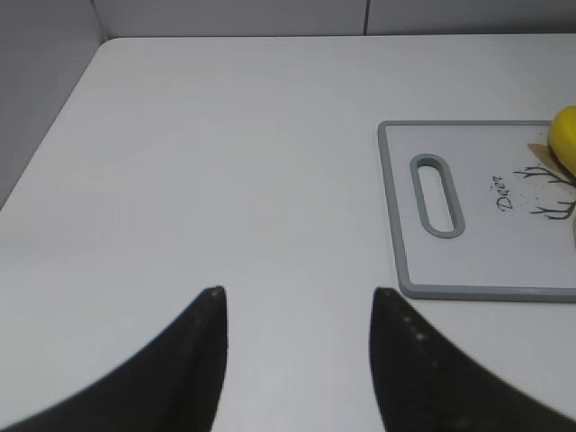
Measured from the camera, the surface at <532, 28> is six hundred fifty-seven millimetres away.
The distance from the camera to the surface at <281, 400> is three hundred twenty-five millimetres.
Comparing the surface at <393, 56> with the surface at <335, 179>, the object at greater depth is the surface at <393, 56>.
In the real scene, the surface at <374, 124> and the surface at <335, 179> are separated by one hundred three millimetres, point to point.
Measured point to point, the surface at <281, 400> and the surface at <408, 298> are one hundred thirty-six millimetres apart.
The surface at <374, 124> and the surface at <535, 246> differ in depth, and the closer of them is the surface at <535, 246>.
